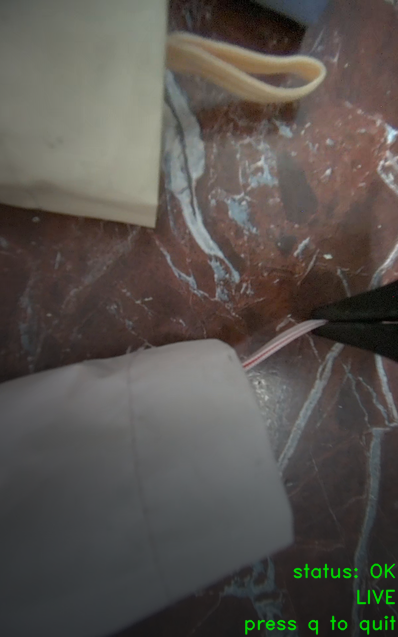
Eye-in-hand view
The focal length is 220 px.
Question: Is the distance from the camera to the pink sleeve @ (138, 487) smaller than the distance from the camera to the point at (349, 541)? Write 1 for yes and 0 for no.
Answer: 1

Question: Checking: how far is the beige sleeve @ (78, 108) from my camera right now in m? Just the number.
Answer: 0.050

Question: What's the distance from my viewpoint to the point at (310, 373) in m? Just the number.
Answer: 0.099

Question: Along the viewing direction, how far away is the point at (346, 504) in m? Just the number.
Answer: 0.104

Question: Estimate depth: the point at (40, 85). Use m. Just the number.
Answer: 0.047

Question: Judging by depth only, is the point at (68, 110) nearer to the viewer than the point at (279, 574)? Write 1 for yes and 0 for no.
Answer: 1

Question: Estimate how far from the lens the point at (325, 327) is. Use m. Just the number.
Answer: 0.083

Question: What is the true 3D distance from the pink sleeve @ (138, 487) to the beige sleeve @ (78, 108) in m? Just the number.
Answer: 0.087

